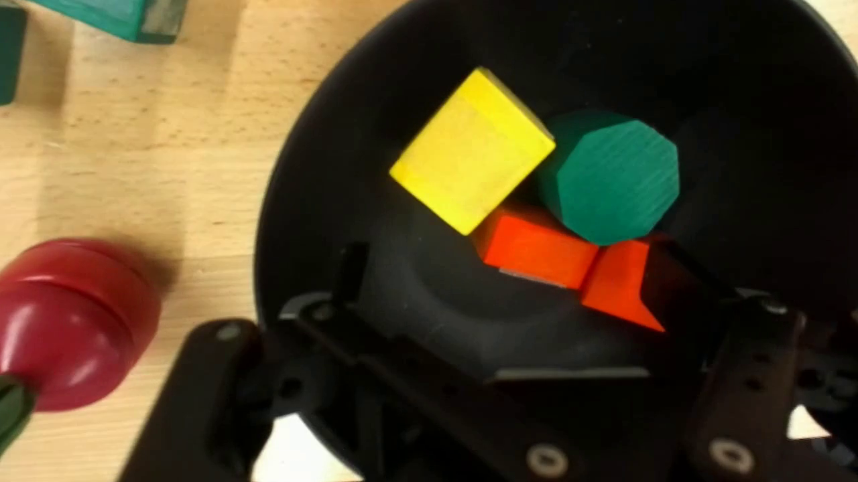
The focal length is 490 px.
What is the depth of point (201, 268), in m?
0.194
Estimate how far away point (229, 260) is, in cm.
19.4
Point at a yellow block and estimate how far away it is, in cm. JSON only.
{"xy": [472, 151], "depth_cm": 14.4}
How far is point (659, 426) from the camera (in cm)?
8.2
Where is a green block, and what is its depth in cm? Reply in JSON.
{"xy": [620, 181], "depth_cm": 15.0}
